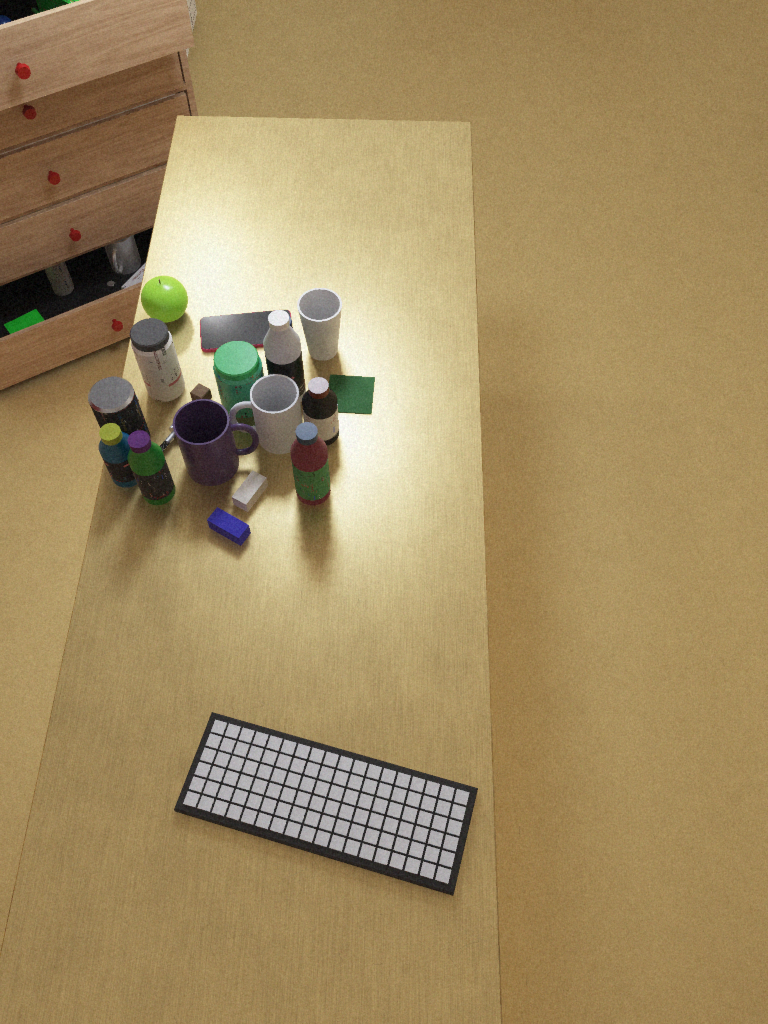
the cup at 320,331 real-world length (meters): 0.11
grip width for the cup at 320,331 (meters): 0.06
